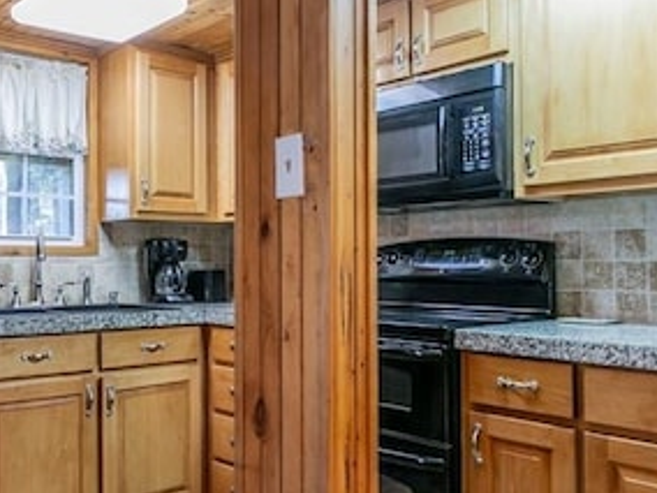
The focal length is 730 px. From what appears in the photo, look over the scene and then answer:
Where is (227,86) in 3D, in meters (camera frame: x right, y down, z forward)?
(-0.52, -0.80, 3.62)

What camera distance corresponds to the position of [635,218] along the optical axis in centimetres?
257

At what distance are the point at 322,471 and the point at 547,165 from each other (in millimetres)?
1456

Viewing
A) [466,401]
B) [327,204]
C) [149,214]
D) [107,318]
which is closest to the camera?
[327,204]

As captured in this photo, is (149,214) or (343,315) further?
(149,214)

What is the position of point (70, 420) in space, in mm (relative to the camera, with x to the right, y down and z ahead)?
(-978, 658, 2629)

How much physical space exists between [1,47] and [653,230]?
2.68 meters

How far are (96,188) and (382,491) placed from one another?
1.97 metres

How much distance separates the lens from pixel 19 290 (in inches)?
122

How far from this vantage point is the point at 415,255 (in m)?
3.00

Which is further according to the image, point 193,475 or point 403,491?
point 193,475

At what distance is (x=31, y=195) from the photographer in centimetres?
322

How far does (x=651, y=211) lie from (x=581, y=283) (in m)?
0.32

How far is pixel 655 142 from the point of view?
224 cm

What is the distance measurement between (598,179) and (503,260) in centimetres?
50

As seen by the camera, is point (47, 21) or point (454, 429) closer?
point (454, 429)

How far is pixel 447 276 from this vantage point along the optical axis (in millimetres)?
2889

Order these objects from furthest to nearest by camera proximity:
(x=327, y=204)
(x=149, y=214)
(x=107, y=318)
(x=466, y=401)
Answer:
(x=149, y=214)
(x=107, y=318)
(x=466, y=401)
(x=327, y=204)

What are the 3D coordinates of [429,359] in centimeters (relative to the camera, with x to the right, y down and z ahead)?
(29, 34, 228)

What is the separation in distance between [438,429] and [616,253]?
34.7 inches

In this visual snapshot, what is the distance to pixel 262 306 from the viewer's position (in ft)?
5.01

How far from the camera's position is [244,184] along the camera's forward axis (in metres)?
1.57

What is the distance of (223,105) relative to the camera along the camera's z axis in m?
3.60
